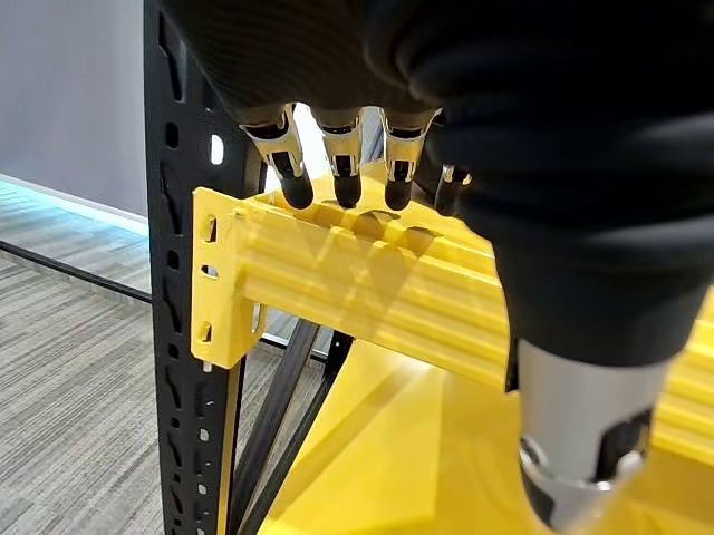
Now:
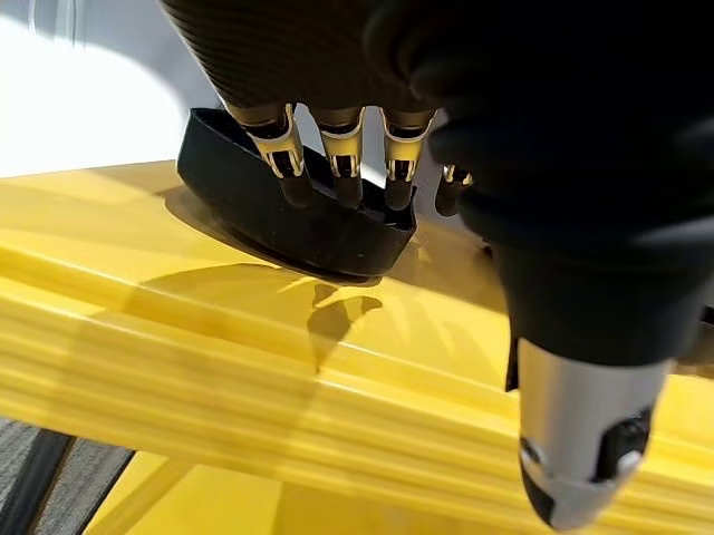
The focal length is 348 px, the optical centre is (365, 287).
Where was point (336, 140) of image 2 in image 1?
on the gripper
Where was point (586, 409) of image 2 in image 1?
on the gripper
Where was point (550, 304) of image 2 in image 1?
on the gripper
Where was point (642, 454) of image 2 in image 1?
on the gripper
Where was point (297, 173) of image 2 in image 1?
on the gripper
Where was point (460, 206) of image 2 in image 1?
on the gripper
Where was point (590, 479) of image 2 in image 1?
on the gripper
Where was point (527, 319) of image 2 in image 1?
on the gripper
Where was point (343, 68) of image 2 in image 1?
on the gripper
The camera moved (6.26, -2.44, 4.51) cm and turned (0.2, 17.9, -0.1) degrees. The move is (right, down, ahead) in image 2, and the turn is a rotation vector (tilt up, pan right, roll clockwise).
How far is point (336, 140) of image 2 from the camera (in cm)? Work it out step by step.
Same point in image 1: it moves with the camera, so can't triangulate
Depth by eye ~ 15.5 cm
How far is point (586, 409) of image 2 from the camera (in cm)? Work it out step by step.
Same point in image 1: it moves with the camera, so can't triangulate
Depth by eye ~ 6.2 cm
